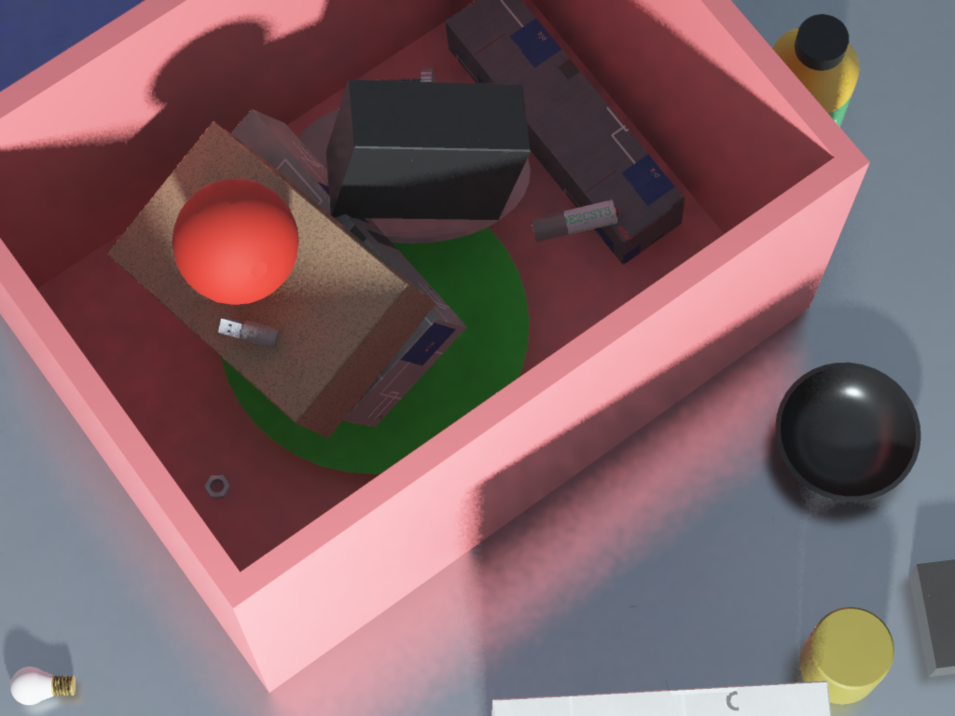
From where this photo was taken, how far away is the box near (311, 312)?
~1.2 m
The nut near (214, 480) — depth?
~1.4 m
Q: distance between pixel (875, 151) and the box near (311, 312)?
~0.4 m
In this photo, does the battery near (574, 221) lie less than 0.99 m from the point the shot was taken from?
No
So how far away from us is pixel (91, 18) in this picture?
~1.9 m
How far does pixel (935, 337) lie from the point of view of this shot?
~1.4 m
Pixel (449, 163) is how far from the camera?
~1.2 m
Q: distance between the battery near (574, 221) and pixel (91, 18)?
~0.7 m
